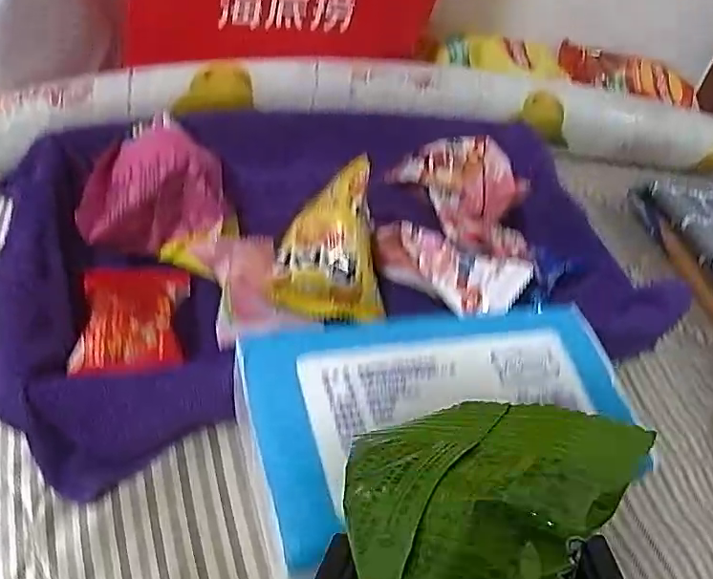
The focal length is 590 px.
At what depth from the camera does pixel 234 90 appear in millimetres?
364

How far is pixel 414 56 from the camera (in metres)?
0.446

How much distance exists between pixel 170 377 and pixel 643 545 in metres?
0.233

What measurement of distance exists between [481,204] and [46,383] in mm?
263

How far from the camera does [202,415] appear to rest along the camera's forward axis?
239mm

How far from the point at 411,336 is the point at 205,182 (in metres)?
0.147

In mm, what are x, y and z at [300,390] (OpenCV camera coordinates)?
(-20, 35, 205)

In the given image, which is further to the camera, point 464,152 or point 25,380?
point 464,152

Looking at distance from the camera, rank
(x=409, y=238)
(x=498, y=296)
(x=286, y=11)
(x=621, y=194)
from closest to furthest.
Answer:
(x=498, y=296), (x=409, y=238), (x=286, y=11), (x=621, y=194)

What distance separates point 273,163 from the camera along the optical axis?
38.9cm

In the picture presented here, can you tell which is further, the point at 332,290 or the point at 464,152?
the point at 464,152

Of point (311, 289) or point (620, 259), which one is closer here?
point (311, 289)

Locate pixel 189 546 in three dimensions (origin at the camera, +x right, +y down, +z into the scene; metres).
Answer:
(-0.071, 0.099, 0.215)

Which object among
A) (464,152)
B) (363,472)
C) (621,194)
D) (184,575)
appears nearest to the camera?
(363,472)

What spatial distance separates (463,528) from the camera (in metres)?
0.089

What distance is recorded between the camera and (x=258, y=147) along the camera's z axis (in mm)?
384

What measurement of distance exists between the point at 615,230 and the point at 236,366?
0.337 meters

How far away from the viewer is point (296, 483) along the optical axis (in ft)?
0.594

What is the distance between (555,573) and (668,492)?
0.772 feet

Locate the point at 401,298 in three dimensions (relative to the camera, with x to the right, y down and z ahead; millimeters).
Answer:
(25, 5, 325)

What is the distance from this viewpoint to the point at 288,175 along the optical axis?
389 mm

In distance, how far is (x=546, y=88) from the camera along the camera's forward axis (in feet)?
1.449

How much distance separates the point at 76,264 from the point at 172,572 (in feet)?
0.544
